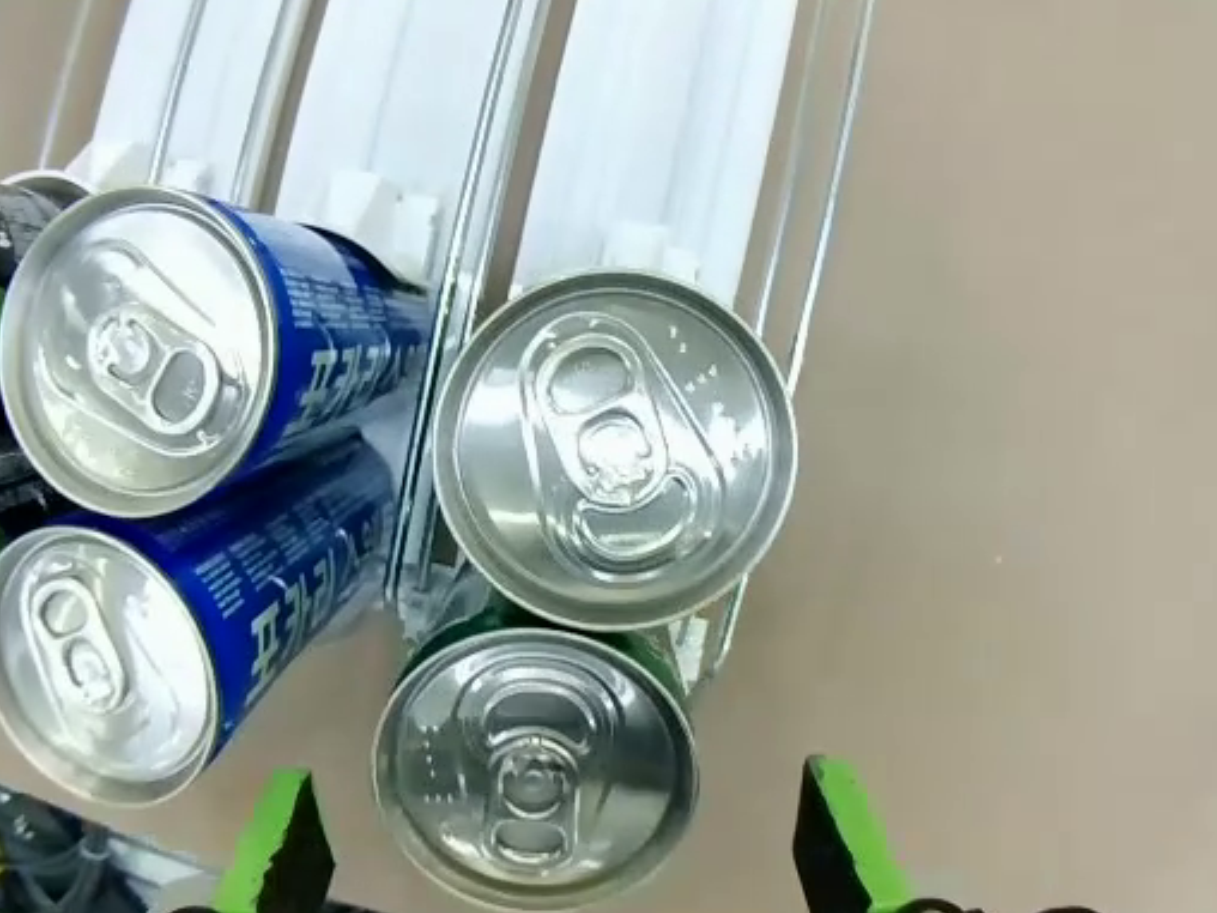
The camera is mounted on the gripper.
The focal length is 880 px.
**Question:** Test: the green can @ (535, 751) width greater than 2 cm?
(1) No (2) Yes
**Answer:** (2) Yes

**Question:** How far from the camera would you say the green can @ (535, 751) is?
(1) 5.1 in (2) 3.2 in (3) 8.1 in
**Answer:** (1) 5.1 in

